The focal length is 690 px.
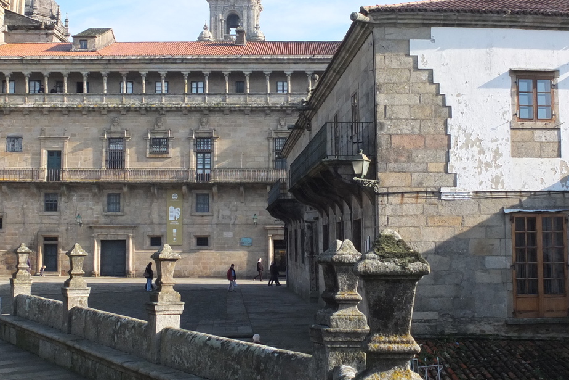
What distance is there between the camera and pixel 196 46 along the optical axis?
43.9 m

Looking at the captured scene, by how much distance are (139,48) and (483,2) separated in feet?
105

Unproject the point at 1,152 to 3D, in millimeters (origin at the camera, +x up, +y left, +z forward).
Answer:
(2205, 16716, 40755)

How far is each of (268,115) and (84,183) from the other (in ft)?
37.2

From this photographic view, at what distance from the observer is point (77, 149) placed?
40.5 meters

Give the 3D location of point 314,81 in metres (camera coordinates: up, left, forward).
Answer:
(6.42, -1.77, 40.91)

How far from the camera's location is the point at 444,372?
11.7 m

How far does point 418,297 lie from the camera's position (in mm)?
13626

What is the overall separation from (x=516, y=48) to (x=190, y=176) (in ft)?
91.0

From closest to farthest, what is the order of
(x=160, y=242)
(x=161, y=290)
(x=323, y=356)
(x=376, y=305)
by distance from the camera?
(x=376, y=305), (x=323, y=356), (x=161, y=290), (x=160, y=242)

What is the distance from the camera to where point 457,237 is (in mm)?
13815

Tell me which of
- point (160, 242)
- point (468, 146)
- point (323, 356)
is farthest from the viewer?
point (160, 242)

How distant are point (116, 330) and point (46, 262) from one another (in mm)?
31336

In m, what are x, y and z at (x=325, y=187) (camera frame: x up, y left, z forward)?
(0.06, -1.05, 17.76)

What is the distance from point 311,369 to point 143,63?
3674 cm

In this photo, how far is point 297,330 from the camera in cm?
1654

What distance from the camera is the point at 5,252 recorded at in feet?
130

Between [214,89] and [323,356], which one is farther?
[214,89]

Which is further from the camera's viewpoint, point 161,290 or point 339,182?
point 339,182

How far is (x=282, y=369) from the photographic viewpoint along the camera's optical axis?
7019 mm

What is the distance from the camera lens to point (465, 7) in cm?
1413

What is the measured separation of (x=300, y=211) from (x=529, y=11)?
48.2 ft

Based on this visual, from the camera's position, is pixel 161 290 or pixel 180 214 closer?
pixel 161 290
